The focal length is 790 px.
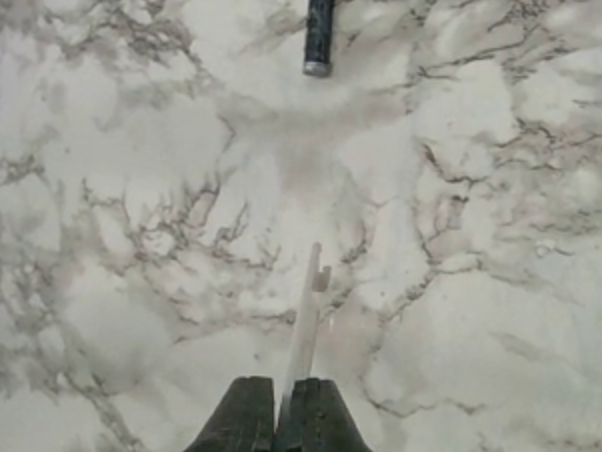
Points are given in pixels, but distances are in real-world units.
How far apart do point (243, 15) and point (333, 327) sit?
0.503 feet

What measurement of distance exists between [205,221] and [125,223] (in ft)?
0.27

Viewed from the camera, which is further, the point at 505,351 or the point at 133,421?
the point at 133,421

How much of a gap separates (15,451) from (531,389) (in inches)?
17.59

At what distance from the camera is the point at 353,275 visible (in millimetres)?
309

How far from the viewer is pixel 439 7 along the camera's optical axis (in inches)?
11.13

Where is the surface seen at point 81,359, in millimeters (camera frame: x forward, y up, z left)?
(492, -84, 138)

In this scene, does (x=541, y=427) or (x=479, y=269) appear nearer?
(x=541, y=427)

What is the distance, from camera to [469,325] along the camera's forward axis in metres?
0.27

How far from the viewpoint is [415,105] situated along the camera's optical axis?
0.947 feet

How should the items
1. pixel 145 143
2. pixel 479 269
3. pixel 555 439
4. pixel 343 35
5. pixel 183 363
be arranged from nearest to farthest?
1. pixel 555 439
2. pixel 479 269
3. pixel 343 35
4. pixel 183 363
5. pixel 145 143

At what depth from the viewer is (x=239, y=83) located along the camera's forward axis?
37.3 cm

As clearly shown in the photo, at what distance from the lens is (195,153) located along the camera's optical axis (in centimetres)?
39.9

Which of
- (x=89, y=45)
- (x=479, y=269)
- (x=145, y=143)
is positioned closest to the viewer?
(x=479, y=269)

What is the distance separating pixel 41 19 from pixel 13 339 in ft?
0.75

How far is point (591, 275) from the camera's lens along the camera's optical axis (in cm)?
23.2

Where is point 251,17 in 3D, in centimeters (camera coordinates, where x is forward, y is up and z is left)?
(36.8, 9.4, 2.3)

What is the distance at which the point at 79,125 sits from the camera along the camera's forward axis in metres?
0.50

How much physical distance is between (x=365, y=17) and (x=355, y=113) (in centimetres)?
3.7

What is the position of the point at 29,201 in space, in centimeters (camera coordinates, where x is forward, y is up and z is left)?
(55.9, 1.7, 19.1)

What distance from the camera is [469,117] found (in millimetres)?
270

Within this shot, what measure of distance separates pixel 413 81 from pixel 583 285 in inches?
3.94

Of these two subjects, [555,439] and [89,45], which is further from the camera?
[89,45]
